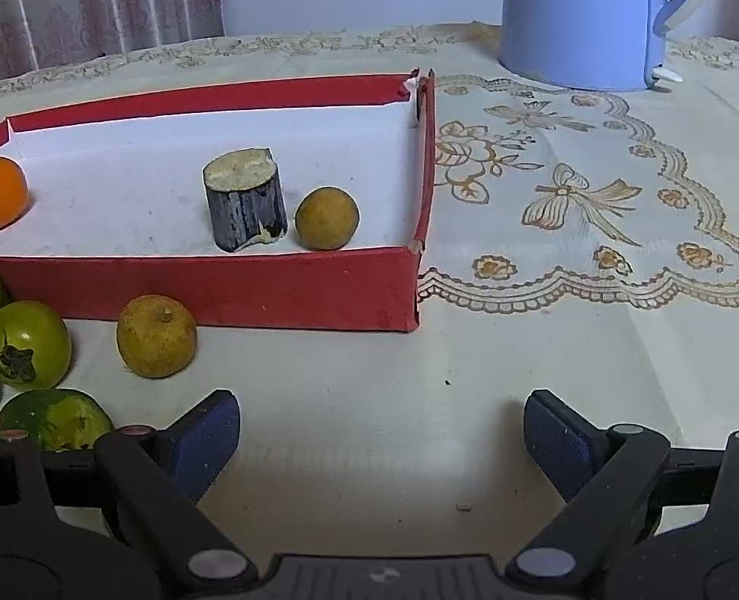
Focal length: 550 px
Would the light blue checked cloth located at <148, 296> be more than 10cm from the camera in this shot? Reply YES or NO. light blue checked cloth not found
